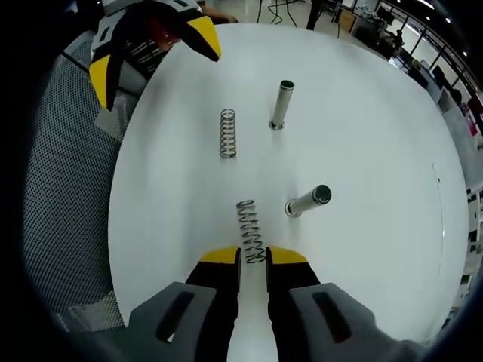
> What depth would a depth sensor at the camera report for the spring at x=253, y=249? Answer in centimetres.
12.5 centimeters
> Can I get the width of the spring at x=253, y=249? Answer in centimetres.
1.5 centimeters
